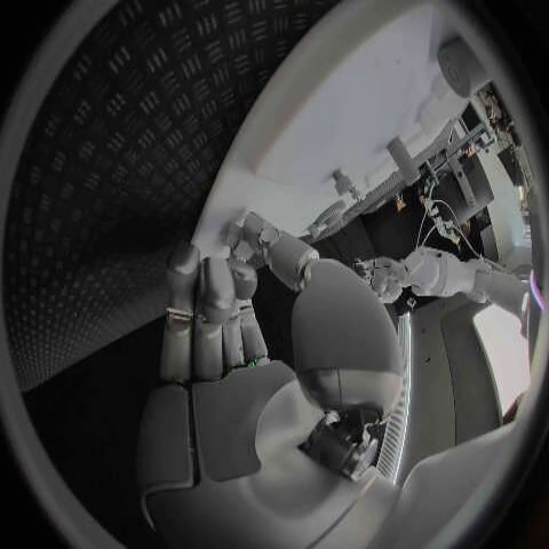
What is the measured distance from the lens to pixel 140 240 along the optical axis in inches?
2.79

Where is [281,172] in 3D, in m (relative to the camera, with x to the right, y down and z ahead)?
(0.006, -0.040, 0.070)

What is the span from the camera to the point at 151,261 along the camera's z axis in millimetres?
93

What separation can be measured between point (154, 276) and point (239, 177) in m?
0.101

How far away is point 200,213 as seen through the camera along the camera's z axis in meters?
0.090

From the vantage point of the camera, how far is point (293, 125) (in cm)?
4.7

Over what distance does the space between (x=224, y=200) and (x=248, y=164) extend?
0.098 feet

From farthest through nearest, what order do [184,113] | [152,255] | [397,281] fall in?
[397,281], [152,255], [184,113]

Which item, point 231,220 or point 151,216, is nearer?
point 151,216

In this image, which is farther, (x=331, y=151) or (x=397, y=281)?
(x=397, y=281)

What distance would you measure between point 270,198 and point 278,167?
46mm

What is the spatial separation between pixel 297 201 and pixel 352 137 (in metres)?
0.081

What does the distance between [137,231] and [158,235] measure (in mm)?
15

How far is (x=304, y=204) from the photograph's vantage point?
0.539 ft

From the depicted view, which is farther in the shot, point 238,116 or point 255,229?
point 255,229

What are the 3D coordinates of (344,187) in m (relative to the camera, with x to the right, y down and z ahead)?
(0.053, -0.049, 0.095)

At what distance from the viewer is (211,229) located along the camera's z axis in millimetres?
101

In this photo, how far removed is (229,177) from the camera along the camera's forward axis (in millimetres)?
71

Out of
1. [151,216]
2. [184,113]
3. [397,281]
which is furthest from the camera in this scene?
[397,281]

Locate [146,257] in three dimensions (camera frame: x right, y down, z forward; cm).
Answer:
(-8.6, -0.9, 8.7)

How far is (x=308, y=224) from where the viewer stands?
0.262 m

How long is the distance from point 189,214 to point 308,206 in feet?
0.458

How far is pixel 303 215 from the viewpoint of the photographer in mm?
203
